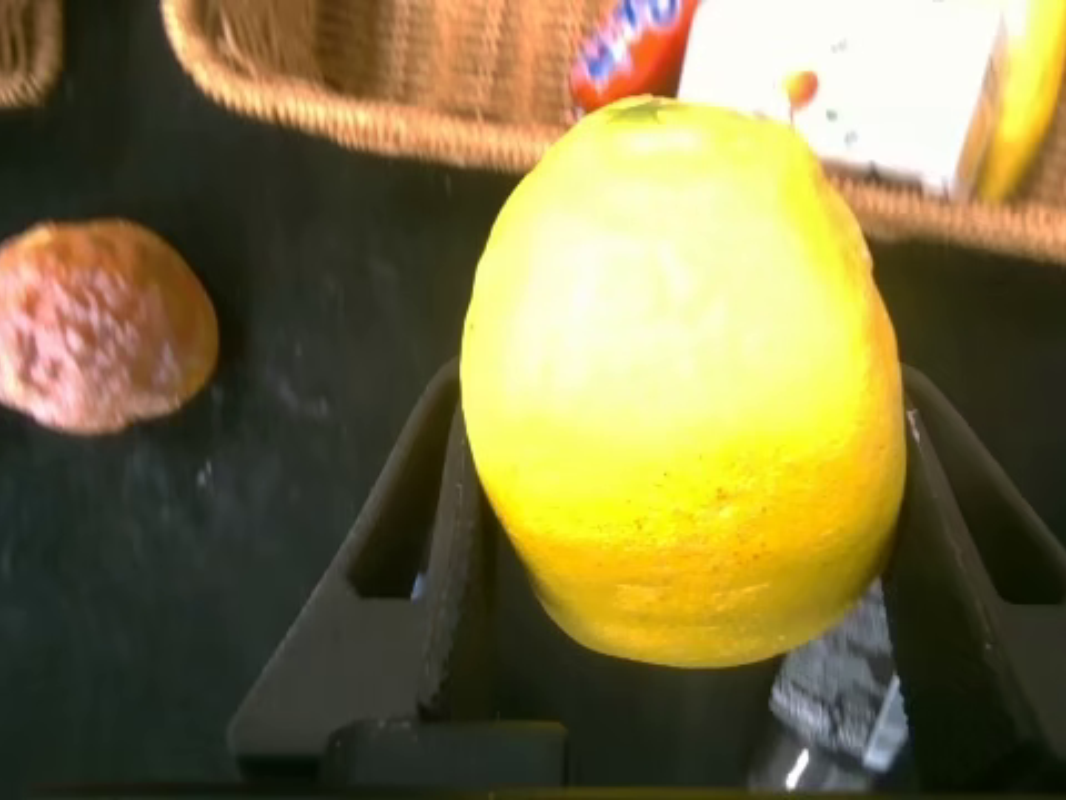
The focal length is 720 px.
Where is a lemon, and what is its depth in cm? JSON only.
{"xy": [682, 381], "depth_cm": 8.3}
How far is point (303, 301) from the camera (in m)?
0.278
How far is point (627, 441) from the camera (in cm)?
8.5
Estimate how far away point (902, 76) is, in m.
0.176
